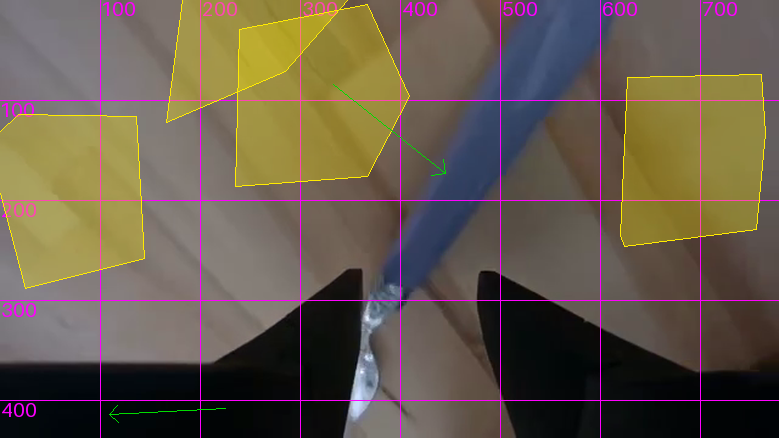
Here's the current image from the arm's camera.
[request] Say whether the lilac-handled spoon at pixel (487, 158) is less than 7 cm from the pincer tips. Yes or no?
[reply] yes
